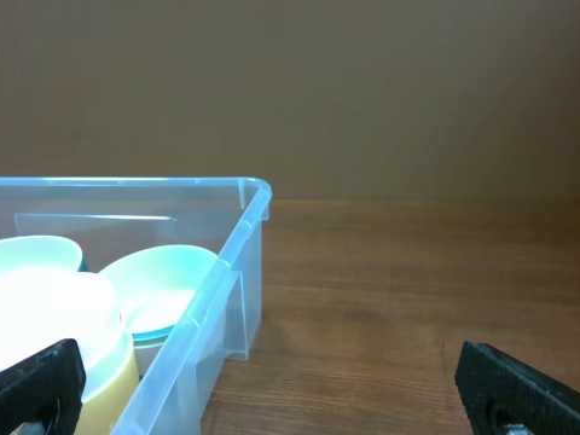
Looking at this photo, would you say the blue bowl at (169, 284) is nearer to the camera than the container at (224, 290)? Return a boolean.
false
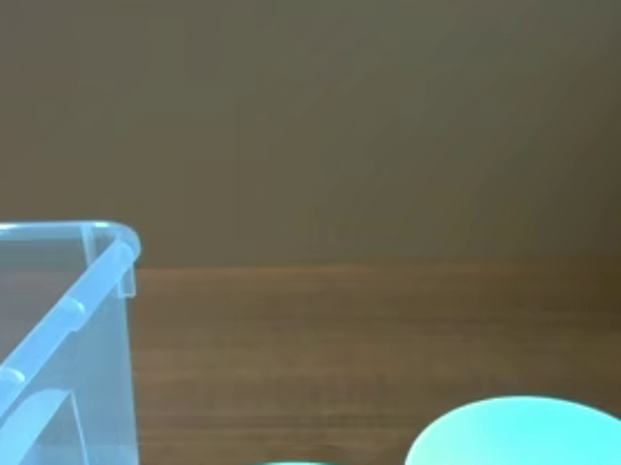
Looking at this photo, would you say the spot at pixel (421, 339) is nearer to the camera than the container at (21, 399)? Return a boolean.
false
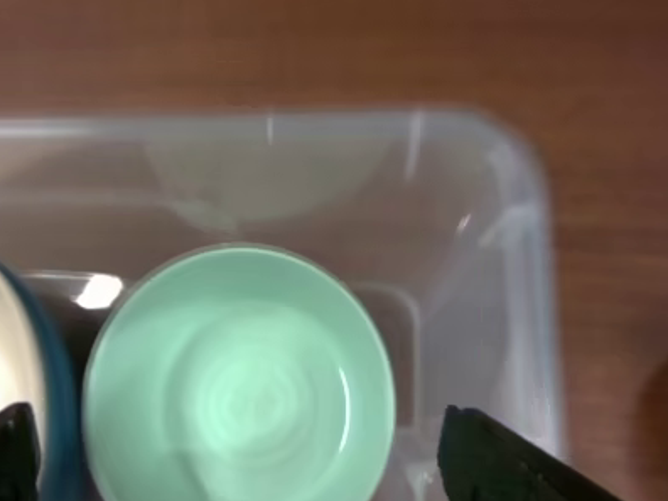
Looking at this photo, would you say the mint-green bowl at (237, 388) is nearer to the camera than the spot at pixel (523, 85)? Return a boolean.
true
